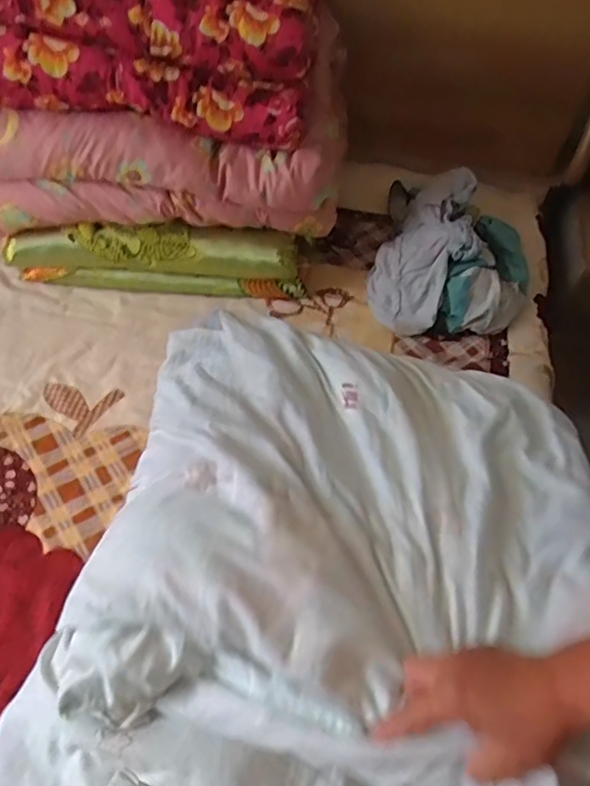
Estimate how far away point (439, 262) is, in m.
0.919
